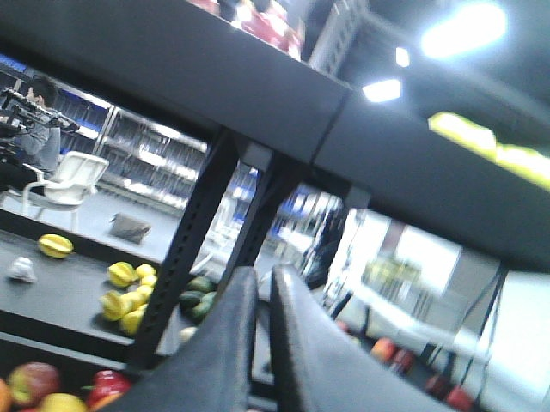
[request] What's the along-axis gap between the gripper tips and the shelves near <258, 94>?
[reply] 0.392 m
